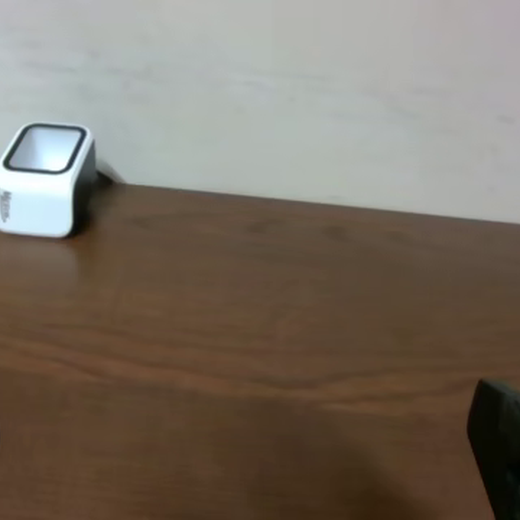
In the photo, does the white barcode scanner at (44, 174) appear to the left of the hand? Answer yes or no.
Yes
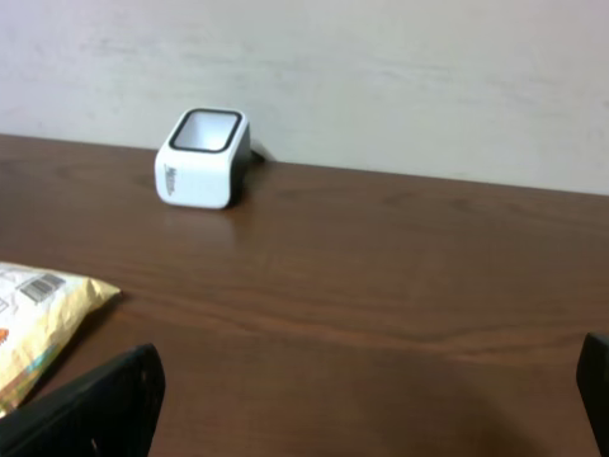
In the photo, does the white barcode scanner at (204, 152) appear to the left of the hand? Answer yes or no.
Yes
